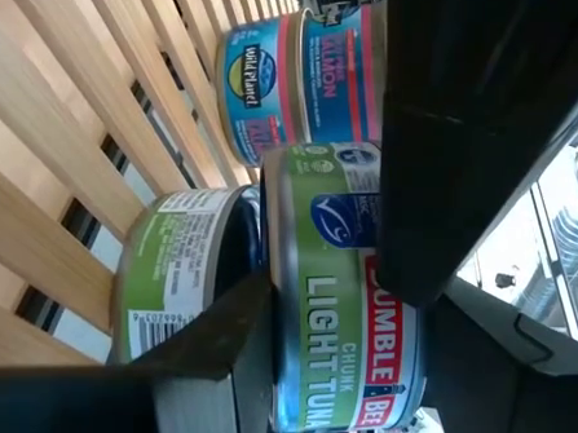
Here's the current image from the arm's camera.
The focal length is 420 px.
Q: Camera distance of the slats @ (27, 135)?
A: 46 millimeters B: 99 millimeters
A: B
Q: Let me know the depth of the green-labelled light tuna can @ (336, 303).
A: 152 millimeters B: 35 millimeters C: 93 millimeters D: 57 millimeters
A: C
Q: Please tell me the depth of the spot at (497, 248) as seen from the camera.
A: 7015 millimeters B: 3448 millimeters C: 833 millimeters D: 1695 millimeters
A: B
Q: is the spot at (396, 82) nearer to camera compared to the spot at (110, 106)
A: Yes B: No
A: A
